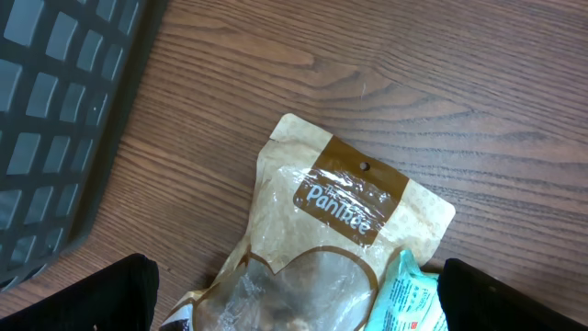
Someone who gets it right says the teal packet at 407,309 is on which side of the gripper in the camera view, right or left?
right
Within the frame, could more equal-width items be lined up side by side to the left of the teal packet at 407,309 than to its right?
yes
